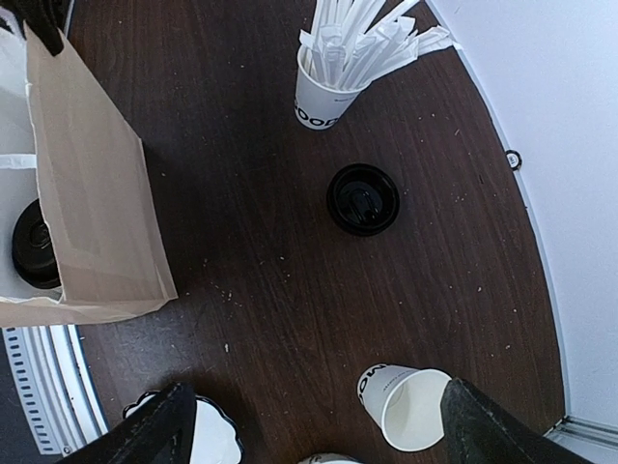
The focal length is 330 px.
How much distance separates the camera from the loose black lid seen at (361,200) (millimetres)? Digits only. 405
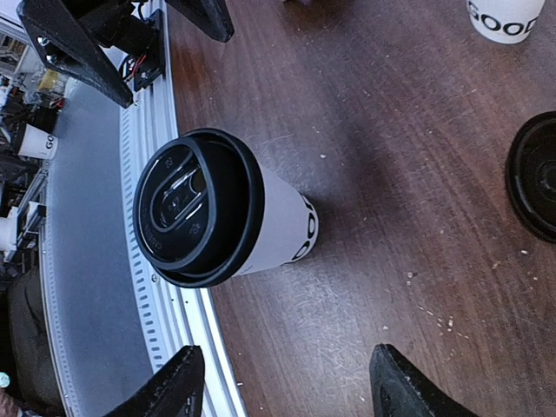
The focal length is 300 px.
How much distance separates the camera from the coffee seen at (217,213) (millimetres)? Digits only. 127
